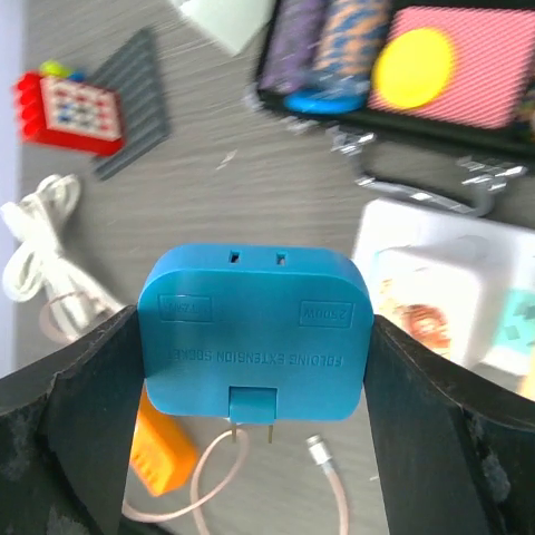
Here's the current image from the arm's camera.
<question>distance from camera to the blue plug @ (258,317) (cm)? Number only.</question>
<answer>13.1</answer>
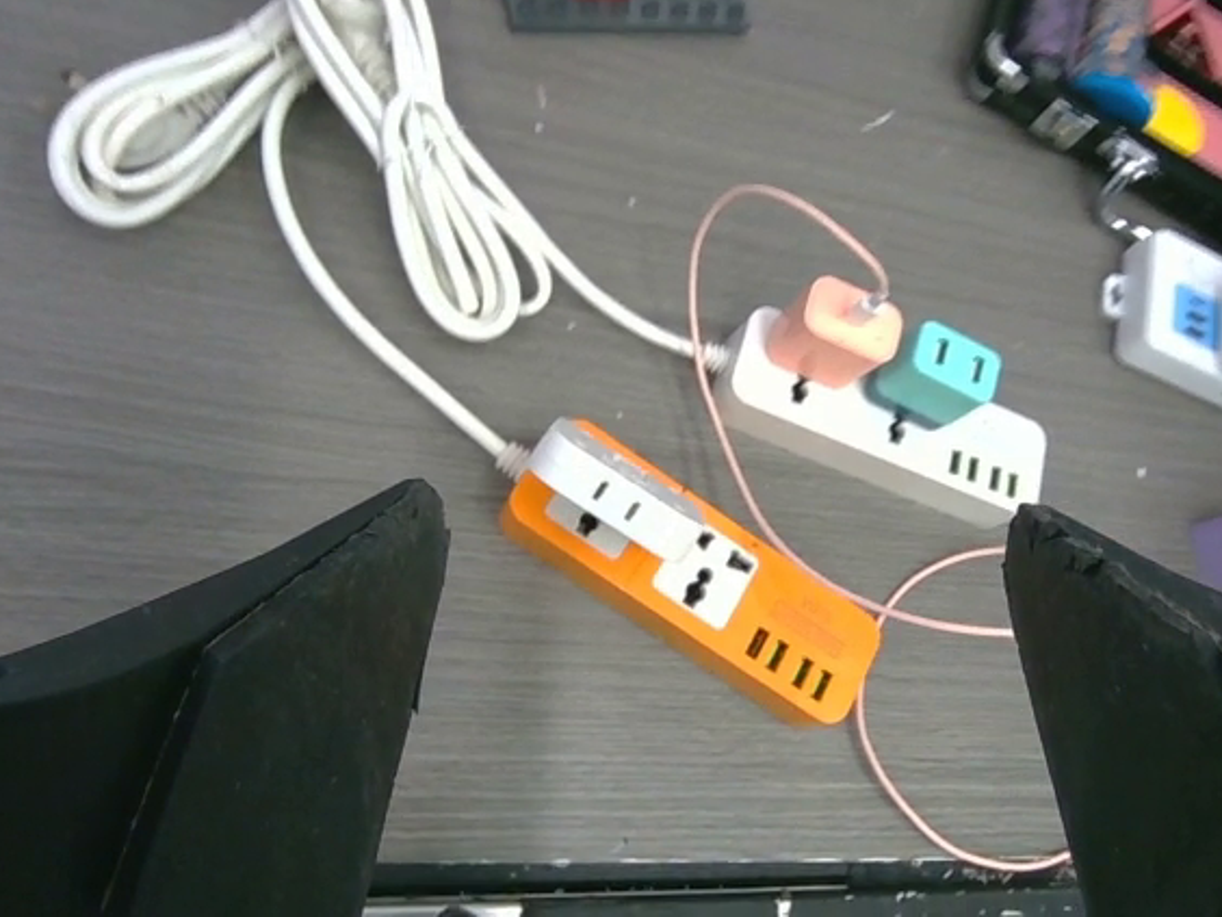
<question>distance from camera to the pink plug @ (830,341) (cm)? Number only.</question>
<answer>37.9</answer>
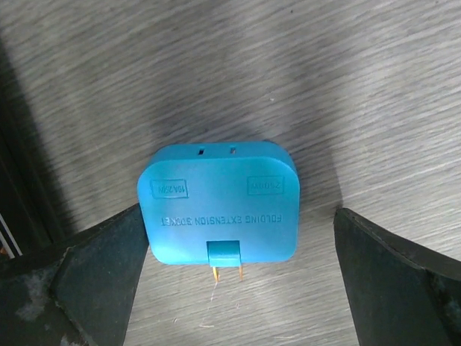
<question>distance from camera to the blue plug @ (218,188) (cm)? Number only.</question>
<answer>12.7</answer>
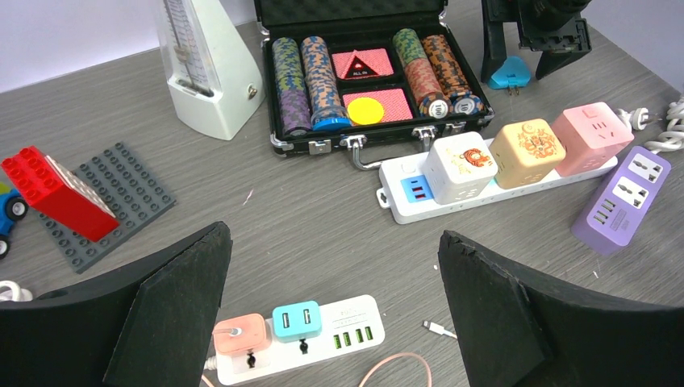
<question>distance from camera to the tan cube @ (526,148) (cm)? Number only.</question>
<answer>37.4</answer>
